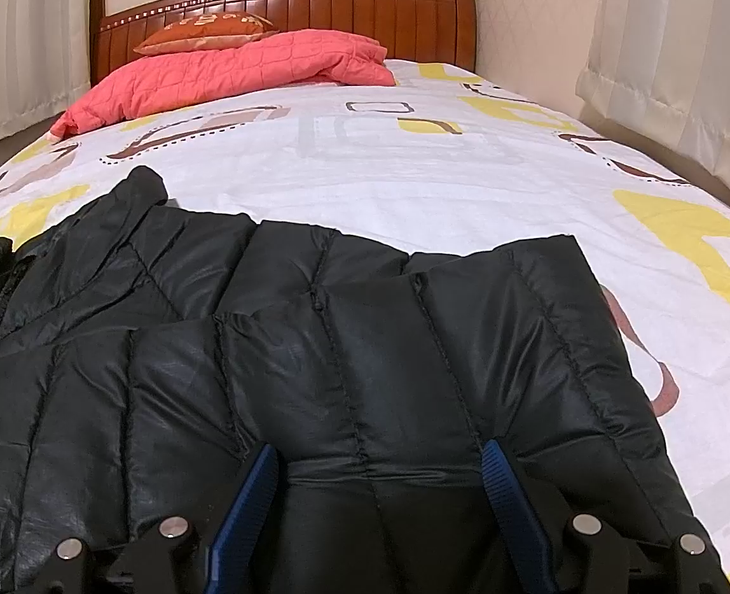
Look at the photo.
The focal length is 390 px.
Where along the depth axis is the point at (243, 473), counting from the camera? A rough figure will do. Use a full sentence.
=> Judging by eye, the point at (243, 473) is 3 inches from the camera.
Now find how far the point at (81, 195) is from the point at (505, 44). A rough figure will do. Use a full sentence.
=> The distance separating the point at (505, 44) and the point at (81, 195) is roughly 44 inches.
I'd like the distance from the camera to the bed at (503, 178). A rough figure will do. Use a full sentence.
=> In this image, the depth of the bed at (503, 178) is roughly 13 inches.
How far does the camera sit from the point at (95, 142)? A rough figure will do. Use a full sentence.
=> The depth of the point at (95, 142) is 23 inches.
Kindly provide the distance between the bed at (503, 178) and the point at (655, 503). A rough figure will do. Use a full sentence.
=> The 3D distance between the bed at (503, 178) and the point at (655, 503) comes to 12 inches.
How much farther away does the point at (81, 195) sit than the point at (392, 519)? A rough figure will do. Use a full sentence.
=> The distance from the camera to the point at (81, 195) exceeds that to the point at (392, 519) by 10 inches.
